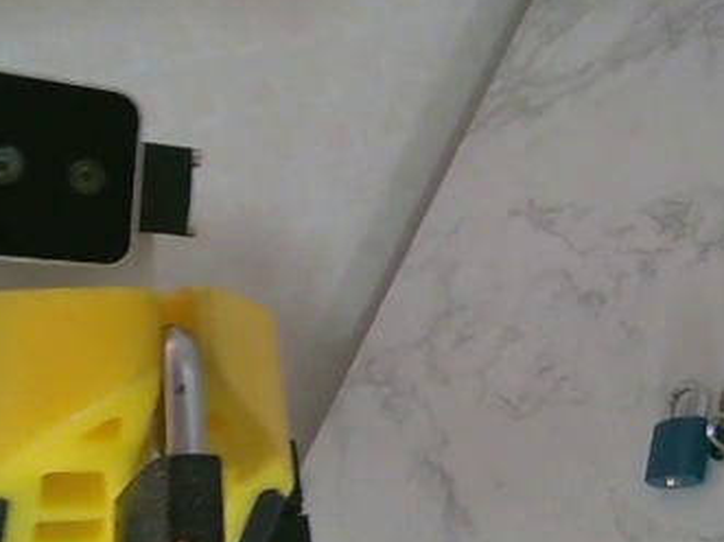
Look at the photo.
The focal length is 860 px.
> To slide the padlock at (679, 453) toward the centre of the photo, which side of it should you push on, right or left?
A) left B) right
B
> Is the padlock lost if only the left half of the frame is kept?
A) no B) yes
B
